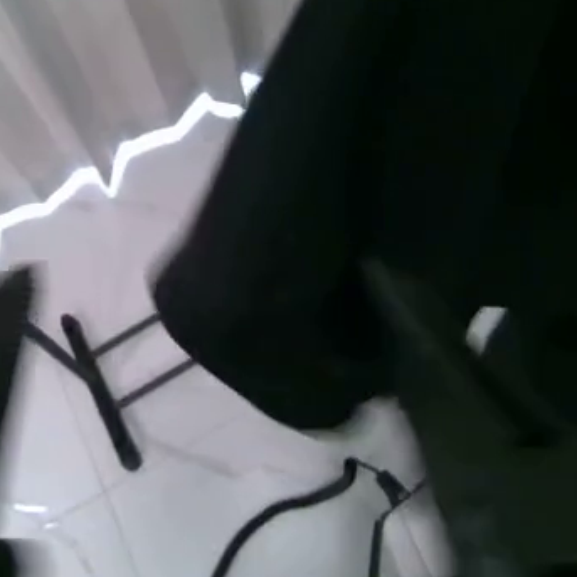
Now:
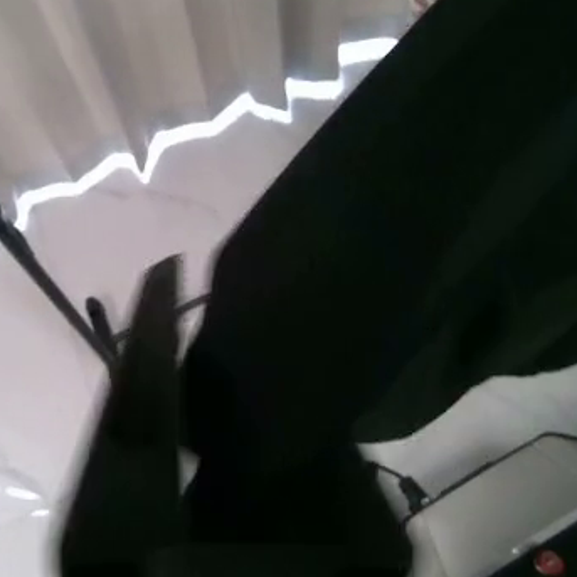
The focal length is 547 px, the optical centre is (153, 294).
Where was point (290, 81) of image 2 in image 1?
[245, 76]
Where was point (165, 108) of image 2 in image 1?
[126, 118]
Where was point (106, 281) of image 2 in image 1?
[82, 297]
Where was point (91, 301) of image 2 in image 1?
[66, 318]
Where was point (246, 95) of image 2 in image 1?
[204, 95]
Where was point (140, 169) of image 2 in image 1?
[106, 182]
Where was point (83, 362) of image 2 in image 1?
[66, 384]
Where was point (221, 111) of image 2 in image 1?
[181, 115]
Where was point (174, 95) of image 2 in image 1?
[130, 104]
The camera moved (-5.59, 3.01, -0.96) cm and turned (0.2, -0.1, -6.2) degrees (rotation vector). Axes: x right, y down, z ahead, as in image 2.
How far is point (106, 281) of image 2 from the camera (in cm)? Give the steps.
Same point in image 1: (82, 297)
Lens distortion: small
Corrected for the turn = (82, 297) rotated by (-0.2, 0.1, 6.2) degrees = (83, 291)
Disparity in x = 83 − 106 = -23 px
Pixels from centre = 83 − 153 = -70 px
Depth = (focal length × move right − pixels from centre × move ahead) / disparity = (547 × (-5.59) − (-70) × (-0.96)) / (-23) = (-3057.73 − 67.2) / (-23) = -3124.93 / (-23) = 135.9 cm
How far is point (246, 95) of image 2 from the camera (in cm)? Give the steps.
Same point in image 1: (204, 95)
Lens distortion: small
Corrected for the turn = (204, 95) rotated by (-0.2, 0.1, 6.2) degrees = (226, 104)
Disparity in x = 226 − 246 = -20 px
Pixels from centre = 226 − 153 = 73 px
Depth = (focal length × move right − pixels from centre × move ahead) / disparity = (547 × (-5.59) − 73 × (-0.96)) / (-20) = (-3057.73 − (-70.08)) / (-20) = -2987.65 / (-20) = 149.4 cm
